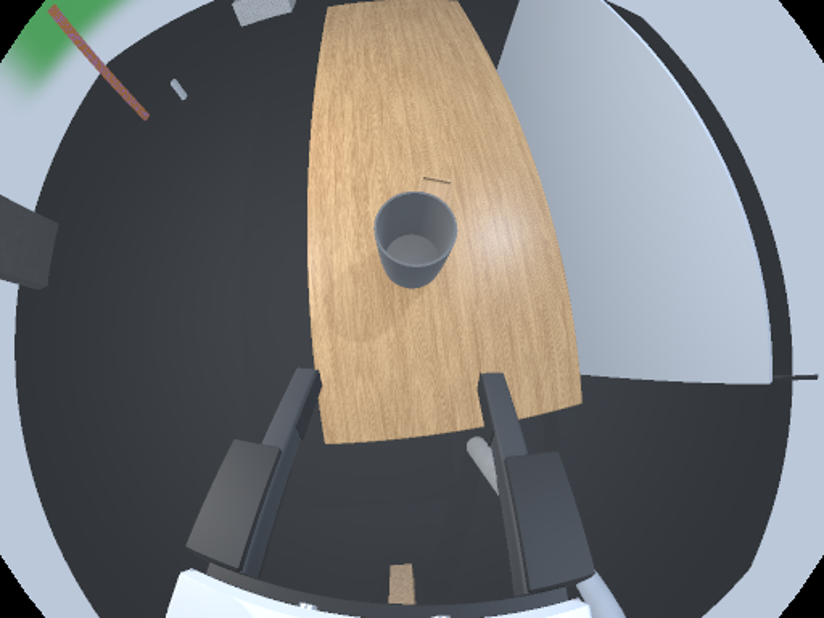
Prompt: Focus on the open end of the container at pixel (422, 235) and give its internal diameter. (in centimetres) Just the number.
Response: 10.6

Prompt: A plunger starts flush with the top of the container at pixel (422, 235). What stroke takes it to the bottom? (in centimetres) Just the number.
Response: 14.6

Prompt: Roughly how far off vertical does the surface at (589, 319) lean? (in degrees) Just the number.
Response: 0

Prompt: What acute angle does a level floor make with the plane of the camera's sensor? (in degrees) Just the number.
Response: 9

